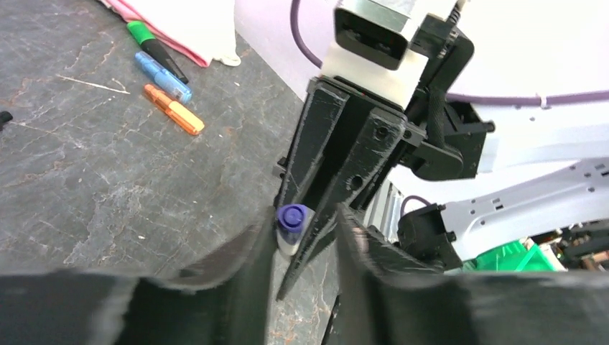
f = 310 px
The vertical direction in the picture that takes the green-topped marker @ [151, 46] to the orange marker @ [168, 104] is down.
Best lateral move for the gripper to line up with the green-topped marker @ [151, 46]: left.
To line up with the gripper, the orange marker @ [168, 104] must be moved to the right in this image.
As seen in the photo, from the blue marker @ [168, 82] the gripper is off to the right.
